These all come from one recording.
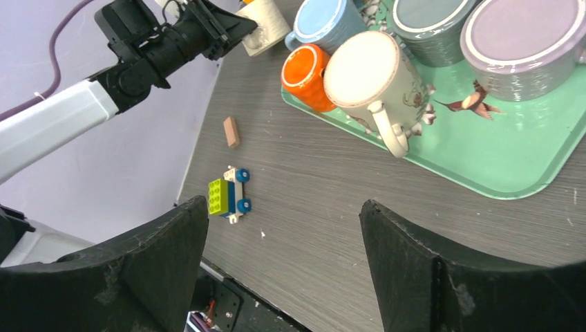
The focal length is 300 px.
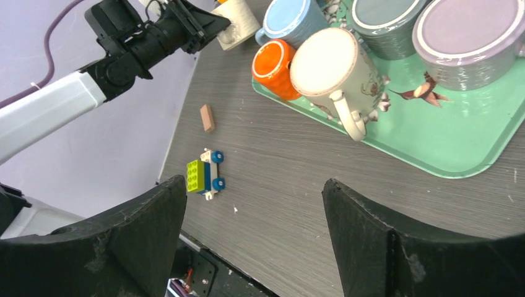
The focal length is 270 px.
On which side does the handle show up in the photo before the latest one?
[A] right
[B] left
A
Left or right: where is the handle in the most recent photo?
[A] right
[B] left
A
